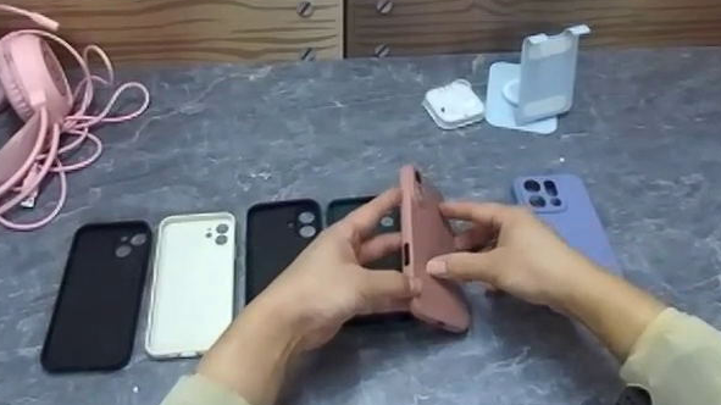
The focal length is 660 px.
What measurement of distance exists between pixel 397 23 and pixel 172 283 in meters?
0.409

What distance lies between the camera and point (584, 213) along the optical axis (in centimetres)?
66.9

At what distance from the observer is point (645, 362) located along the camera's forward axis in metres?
0.462

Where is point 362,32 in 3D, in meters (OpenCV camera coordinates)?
(0.002, -0.208, 0.803)

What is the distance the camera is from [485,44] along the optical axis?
0.840 metres

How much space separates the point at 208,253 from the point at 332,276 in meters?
0.181

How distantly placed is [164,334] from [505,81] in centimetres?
49.1

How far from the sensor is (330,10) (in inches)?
30.62

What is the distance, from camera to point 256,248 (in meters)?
0.641

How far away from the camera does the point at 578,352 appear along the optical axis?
58.0cm

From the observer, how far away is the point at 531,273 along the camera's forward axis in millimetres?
518

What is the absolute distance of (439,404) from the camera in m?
0.550

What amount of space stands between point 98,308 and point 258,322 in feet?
0.641

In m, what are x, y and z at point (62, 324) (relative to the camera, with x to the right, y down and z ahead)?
(-0.259, 0.106, 0.580)

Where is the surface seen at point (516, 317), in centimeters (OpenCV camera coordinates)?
(13.9, 10.2, 60.1)

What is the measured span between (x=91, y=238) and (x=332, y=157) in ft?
0.844

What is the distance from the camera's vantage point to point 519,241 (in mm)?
538
